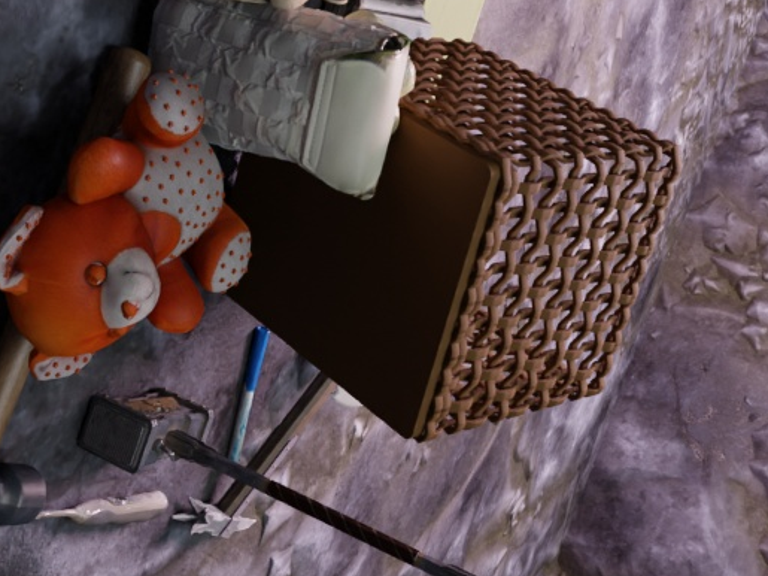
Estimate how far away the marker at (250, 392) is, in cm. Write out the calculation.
Edges: (263, 326), (230, 459)
True size parallel to the image plane ≈ 12.4 cm
Apparent size = √((263 - 230)² + (459 - 326)²) = 137 px
Focal length ≈ 1370 px
Depth = focal length × true size / apparent size = 1370 × 12.4 / 137 = 124.0 cm
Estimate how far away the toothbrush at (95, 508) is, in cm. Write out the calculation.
Edges: (37, 518), (168, 502)
True size parallel to the image plane ≈ 10.0 cm
Apparent size = √((168 - 37)² + (518 - 502)²) = 132 px
Depth = focal length × true size / apparent size = 1370 × 10.0 / 132 = 103.8 cm
